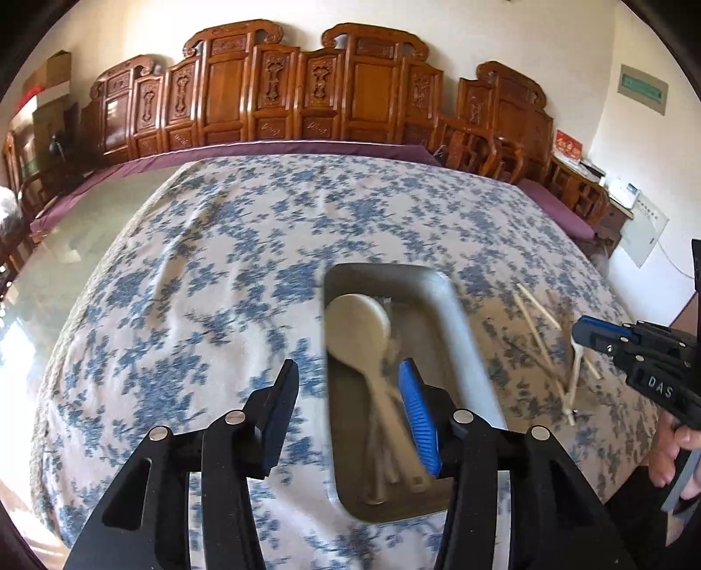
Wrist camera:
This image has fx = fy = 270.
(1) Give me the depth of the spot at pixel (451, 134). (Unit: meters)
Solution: about 0.977 m
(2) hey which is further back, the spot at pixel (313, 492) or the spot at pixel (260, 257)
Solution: the spot at pixel (260, 257)
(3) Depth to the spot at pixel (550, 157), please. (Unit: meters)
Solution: about 1.151 m
